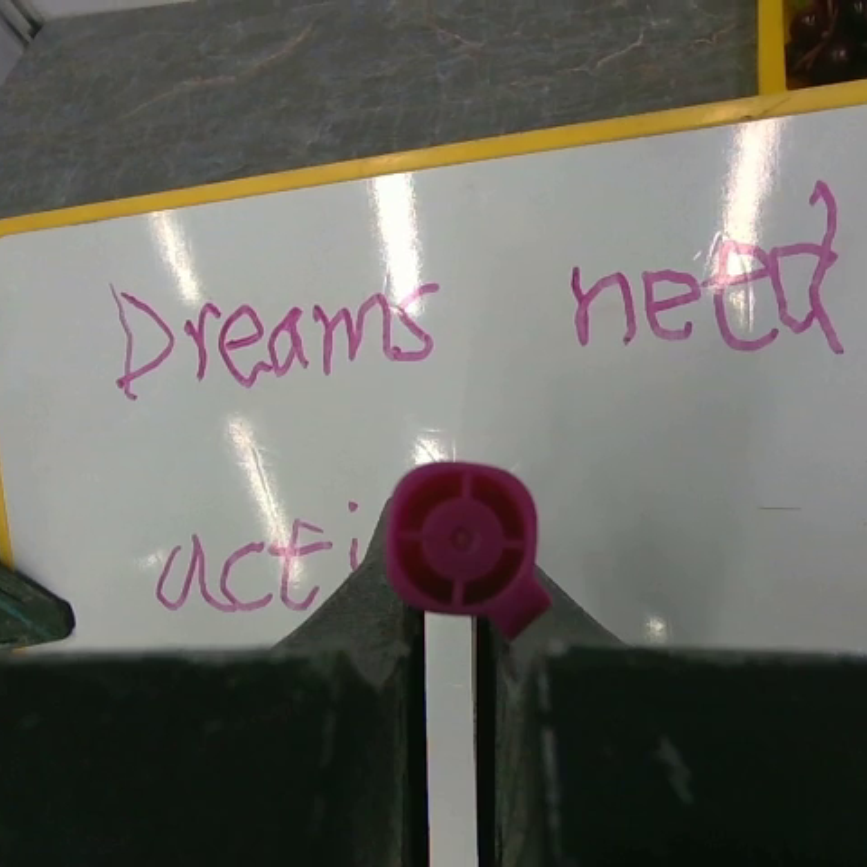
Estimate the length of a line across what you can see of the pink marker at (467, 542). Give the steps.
Physical span ≈ 1.5 cm
Edges: (467, 463), (467, 615)
Span in pixels = 615 − 463 = 152 px
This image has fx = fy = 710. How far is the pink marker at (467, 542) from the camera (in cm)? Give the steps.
Distance = focal length × physical span / span in pixels = 710 × 1.5 / 152 = 7.0 cm
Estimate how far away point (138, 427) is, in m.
0.246
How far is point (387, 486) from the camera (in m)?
0.221
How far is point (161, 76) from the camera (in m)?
0.610
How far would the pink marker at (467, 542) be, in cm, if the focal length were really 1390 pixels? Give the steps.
Distance = focal length × physical span / span in pixels = 1390 × 1.5 / 152 = 13.7 cm
